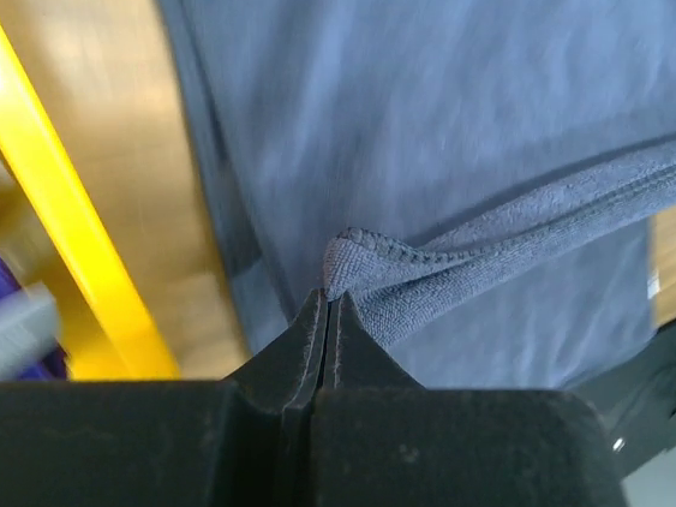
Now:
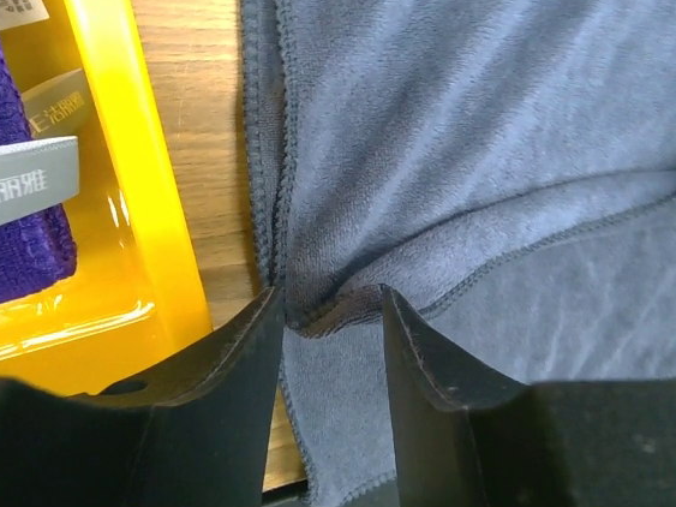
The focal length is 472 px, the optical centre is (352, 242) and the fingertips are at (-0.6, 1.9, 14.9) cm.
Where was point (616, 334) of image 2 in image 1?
[588, 312]
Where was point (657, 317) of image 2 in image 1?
[624, 289]
